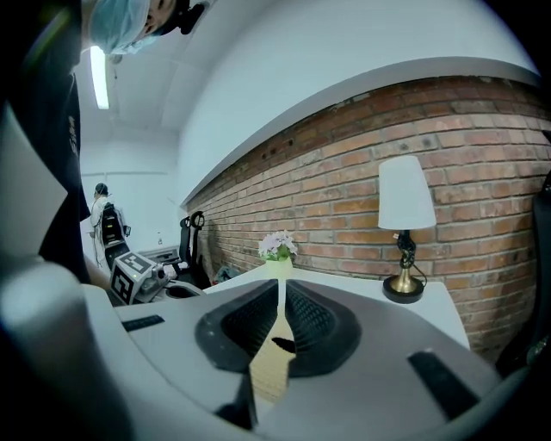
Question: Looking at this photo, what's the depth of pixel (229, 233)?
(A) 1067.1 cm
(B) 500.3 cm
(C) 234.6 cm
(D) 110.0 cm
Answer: D

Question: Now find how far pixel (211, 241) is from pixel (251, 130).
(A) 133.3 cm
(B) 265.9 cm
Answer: A

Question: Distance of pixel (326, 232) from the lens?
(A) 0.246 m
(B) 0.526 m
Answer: B

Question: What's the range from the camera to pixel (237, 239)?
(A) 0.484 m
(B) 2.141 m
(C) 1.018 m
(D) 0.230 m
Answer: C

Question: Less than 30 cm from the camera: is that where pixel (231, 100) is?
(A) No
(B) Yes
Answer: A

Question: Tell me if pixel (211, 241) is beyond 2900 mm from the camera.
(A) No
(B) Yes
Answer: A

